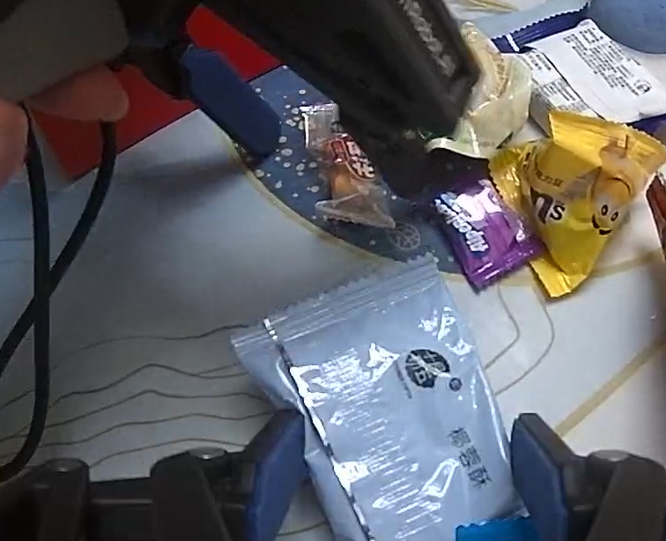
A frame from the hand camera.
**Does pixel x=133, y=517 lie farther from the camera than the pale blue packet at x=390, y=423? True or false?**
false

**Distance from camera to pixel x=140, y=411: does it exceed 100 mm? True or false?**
true

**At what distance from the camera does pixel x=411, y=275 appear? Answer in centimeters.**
roughly 16.3 cm

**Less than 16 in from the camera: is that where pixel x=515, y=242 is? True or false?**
true

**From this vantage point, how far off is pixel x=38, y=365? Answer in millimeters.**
roughly 208 mm

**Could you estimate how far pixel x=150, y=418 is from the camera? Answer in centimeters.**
roughly 19.9 cm

